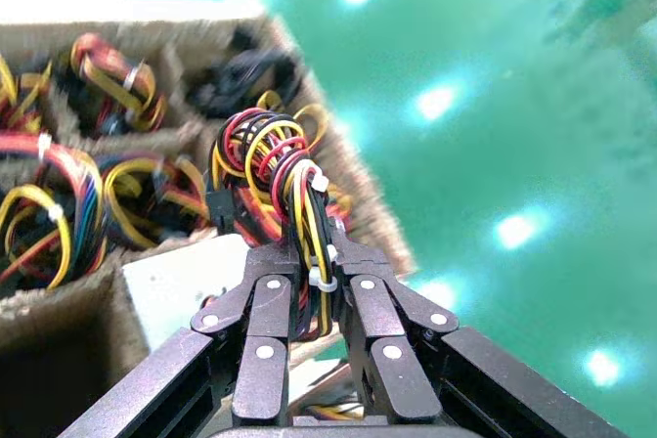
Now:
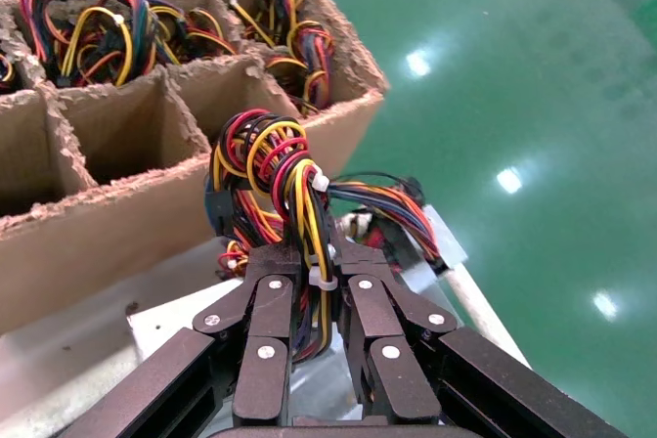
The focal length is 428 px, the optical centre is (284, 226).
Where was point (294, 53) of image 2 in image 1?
hidden
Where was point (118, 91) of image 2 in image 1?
[48, 299]
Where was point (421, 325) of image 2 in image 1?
on the gripper
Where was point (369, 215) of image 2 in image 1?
hidden
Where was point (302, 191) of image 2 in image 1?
moved
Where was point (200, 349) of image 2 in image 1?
on the gripper
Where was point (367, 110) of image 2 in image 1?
hidden
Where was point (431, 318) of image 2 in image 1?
on the gripper
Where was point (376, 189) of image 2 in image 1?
hidden
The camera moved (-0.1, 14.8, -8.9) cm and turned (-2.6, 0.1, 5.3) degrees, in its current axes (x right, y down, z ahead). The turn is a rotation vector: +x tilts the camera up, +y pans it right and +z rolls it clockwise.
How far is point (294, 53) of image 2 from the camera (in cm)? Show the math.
Same point in image 1: hidden, so can't triangulate
Depth by eye ≈ 41.6 cm
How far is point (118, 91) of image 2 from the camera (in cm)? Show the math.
Same point in image 1: (48, 299)
Lens distortion: small
Corrected for the turn = (48, 299) rotated by (2.6, -0.1, -5.3) degrees = (56, 301)
Disparity in y = 301 - 91 = 210 px
Pixels from centre = 301 - 226 = 75 px
Depth = (focal length × move down - pixels from centre × move ahead) / disparity = (428 × 14.8 - 75 × (-8.9)) / 210 = (6334.4 - (-667.5)) / 210 = 7001.9 / 210 = 33.3 cm
